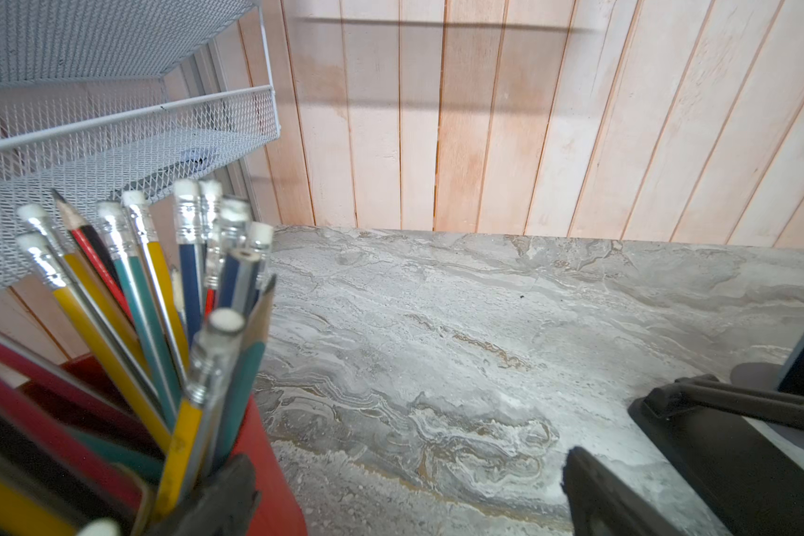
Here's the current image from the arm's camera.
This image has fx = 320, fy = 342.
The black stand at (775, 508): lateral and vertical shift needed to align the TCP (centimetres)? Right 21.8 cm and down 10.4 cm
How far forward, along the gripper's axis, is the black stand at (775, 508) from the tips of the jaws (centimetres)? 4.8 cm
